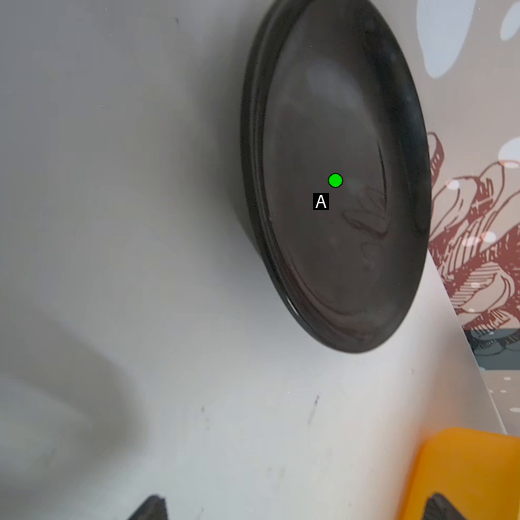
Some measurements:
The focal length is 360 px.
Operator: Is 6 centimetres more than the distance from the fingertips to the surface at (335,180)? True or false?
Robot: False.
